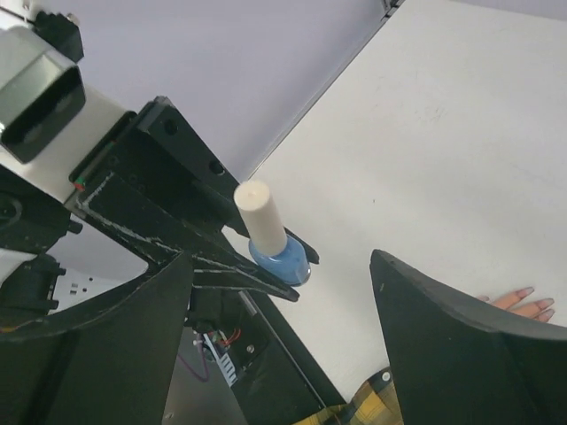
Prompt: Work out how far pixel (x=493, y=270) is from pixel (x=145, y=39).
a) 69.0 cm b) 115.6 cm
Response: a

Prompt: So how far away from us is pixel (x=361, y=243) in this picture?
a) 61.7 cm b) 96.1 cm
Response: a

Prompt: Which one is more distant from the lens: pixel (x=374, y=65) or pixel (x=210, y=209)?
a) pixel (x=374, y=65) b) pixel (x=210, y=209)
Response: a

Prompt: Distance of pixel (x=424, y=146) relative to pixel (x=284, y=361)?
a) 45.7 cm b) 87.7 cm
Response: a

